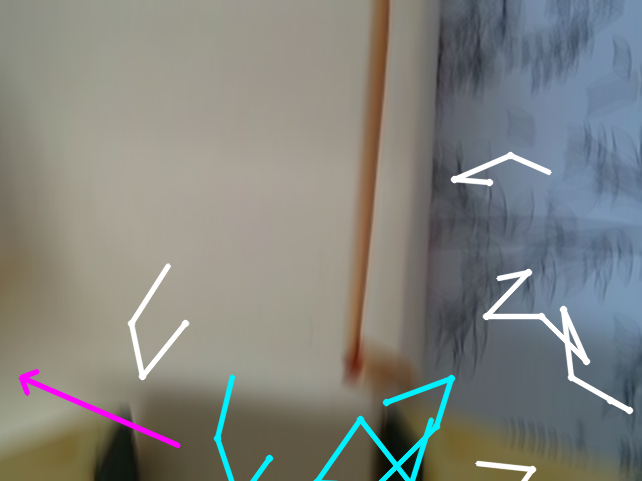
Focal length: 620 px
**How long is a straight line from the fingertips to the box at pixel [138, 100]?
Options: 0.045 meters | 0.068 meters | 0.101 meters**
0.068 meters

